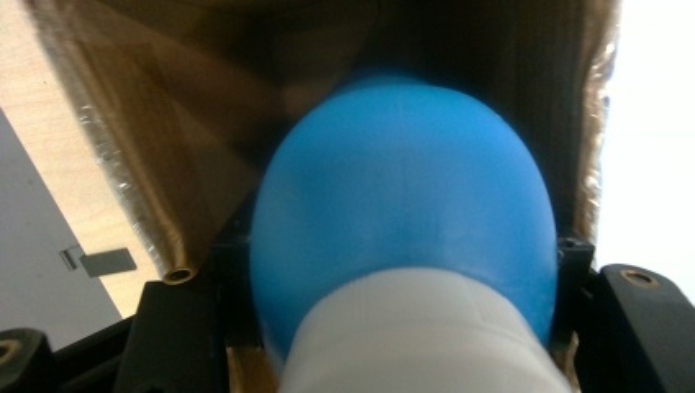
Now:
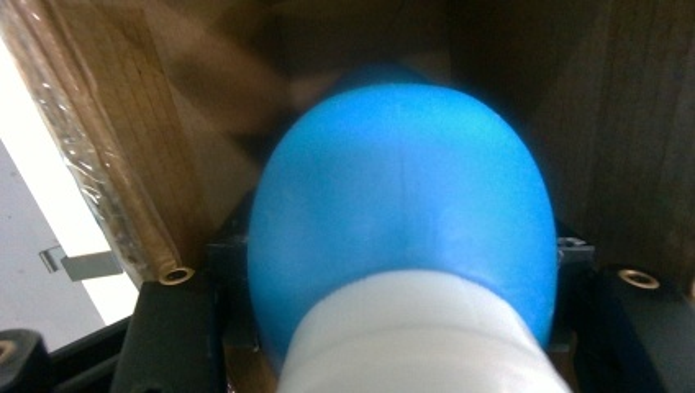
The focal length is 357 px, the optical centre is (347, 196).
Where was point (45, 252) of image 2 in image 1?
[64, 252]
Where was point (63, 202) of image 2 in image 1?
[80, 204]
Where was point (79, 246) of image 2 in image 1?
[95, 245]
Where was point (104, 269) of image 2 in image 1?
[119, 265]
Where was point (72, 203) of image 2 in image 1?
[89, 206]
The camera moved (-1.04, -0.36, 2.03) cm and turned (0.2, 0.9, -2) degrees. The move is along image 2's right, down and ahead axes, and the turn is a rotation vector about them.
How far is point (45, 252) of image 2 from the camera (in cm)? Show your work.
Match in image 1: (64, 252)
Lens distortion: small
Corrected for the turn = (64, 252) rotated by (-0.2, -0.9, 2) degrees = (53, 244)
Disparity in x = 53 - 45 = 8 px, too small to triangulate
Depth by eye: about 30.2 cm
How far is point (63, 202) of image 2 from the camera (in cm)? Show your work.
Match in image 1: (80, 204)
Lens distortion: small
Corrected for the turn = (80, 204) rotated by (-0.2, -0.9, 2) degrees = (71, 196)
Disparity in x = 71 - 63 = 8 px, too small to triangulate
Depth by eye: about 25.1 cm
